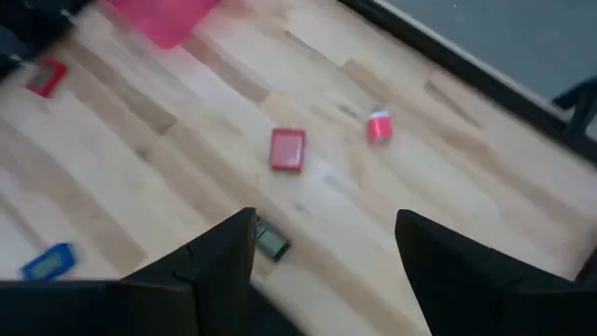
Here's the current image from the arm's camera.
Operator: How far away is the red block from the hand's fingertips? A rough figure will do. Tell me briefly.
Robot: The red block lies roughly 310 millimeters from the fingertips.
